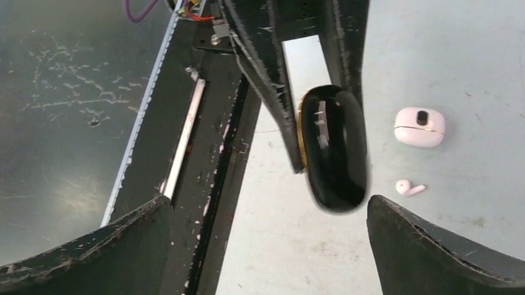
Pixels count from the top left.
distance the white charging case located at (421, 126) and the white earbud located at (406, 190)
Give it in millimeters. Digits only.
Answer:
73
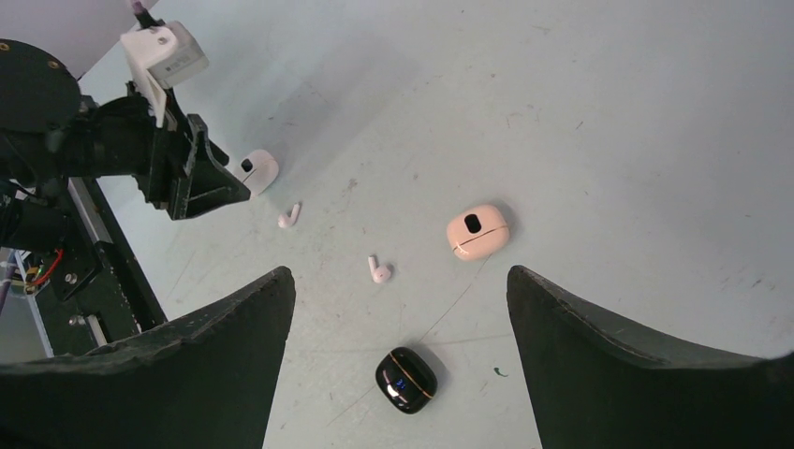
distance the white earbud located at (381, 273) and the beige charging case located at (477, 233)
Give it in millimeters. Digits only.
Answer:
101
